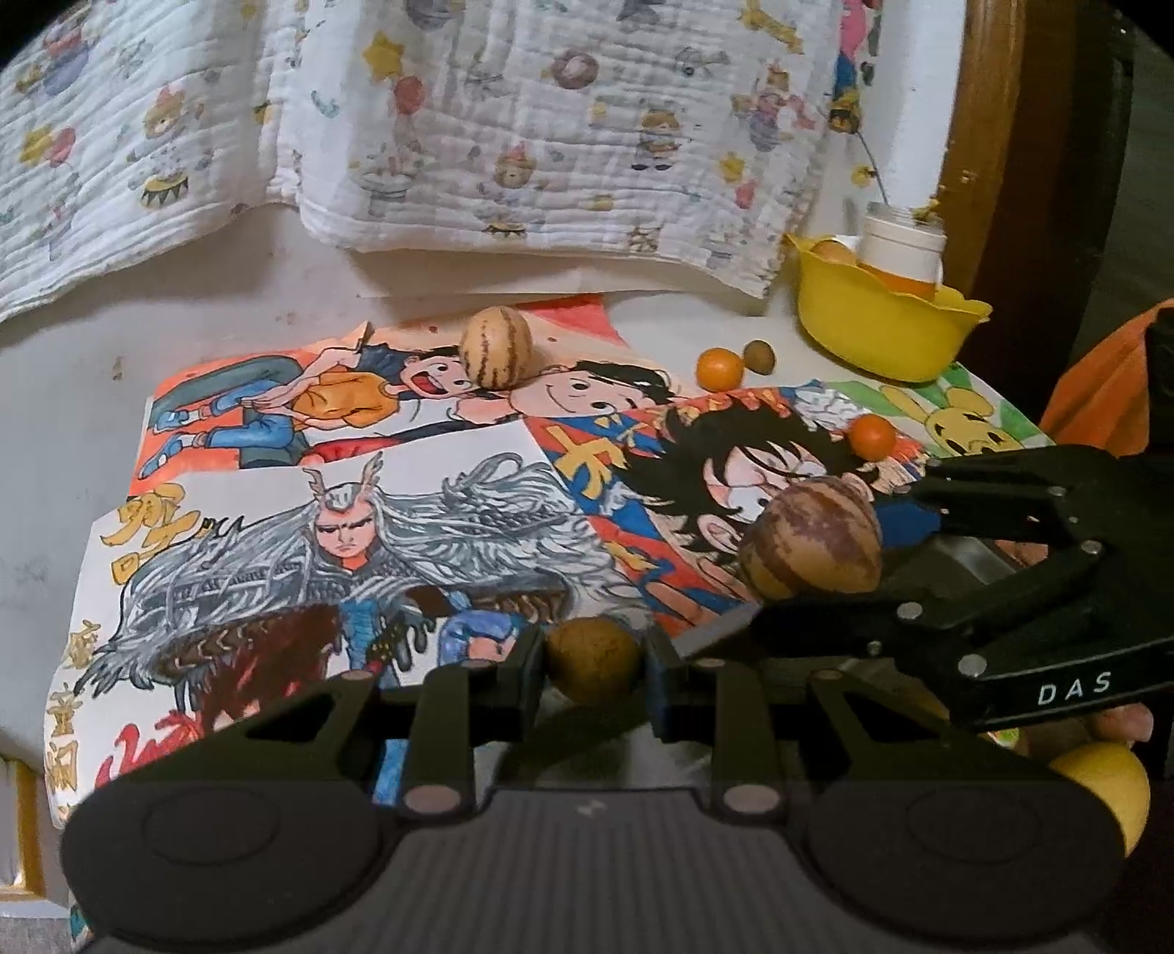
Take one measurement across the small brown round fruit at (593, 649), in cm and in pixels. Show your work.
Actual size ≈ 2.4 cm
Edge pixels: (591, 617), (598, 702)
Apparent size = √((598 − 591)² + (702 − 617)²) = 85 px
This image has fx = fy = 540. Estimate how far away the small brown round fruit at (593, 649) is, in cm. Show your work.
Depth = focal length × actual size ÷ apparent size = 540 × 2.4 ÷ 85 = 15.2 cm
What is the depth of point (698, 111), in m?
0.352
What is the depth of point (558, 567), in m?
0.234
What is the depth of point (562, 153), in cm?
33.7
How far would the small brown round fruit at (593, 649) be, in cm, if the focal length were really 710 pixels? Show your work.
Depth = focal length × actual size ÷ apparent size = 710 × 2.4 ÷ 85 = 20.0 cm
